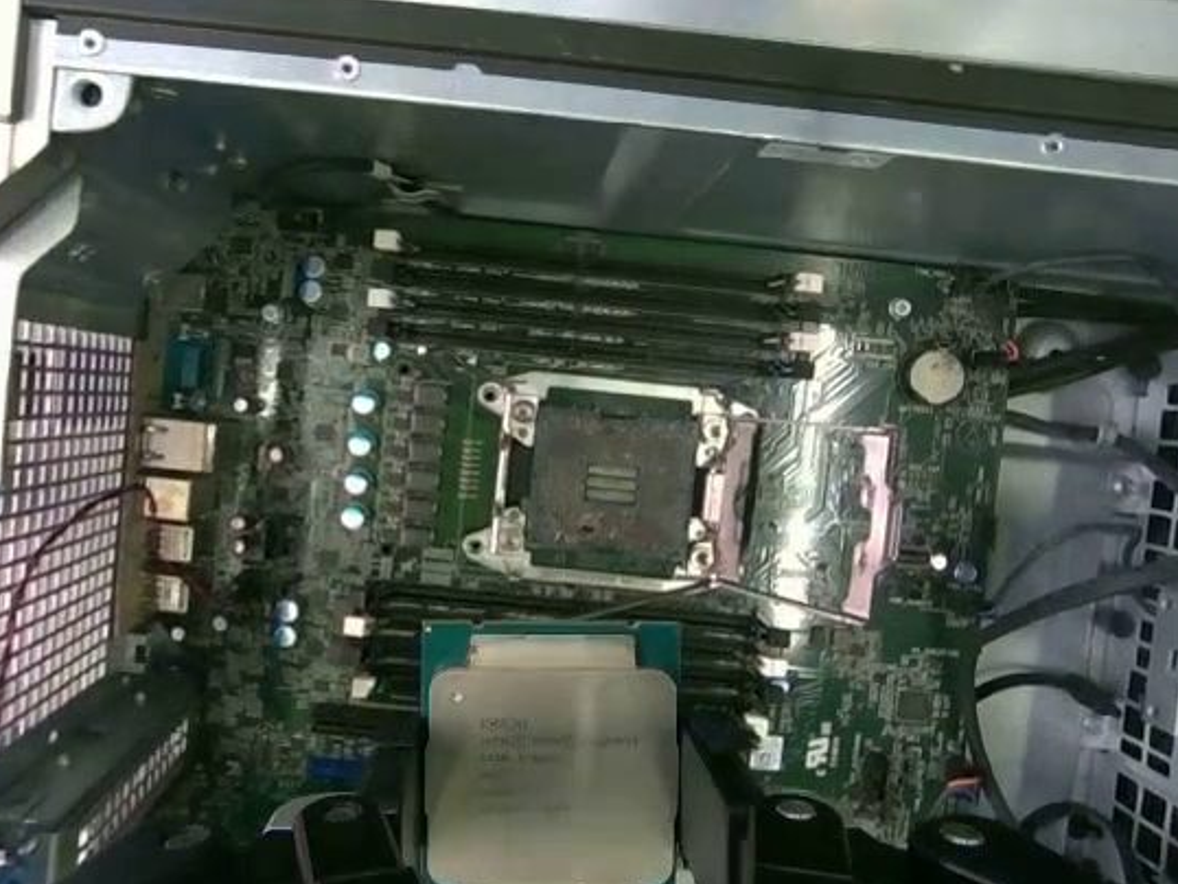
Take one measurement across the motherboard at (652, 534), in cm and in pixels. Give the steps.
Physical span: about 30.2 cm
Edge pixels: (154, 514), (988, 548)
Span in the image = sqrt((988 - 154)^2 + (548 - 514)^2) = 835 px
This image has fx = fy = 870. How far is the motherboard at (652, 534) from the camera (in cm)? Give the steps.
Distance = focal length * physical span / span in the image = 870 * 30.2 / 835 = 31.5 cm
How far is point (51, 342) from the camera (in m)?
0.230
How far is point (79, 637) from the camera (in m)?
0.264
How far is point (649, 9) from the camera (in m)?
0.334
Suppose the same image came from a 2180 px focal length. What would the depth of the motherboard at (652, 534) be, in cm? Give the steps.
Distance = focal length * physical span / span in the image = 2180 * 30.2 / 835 = 78.8 cm
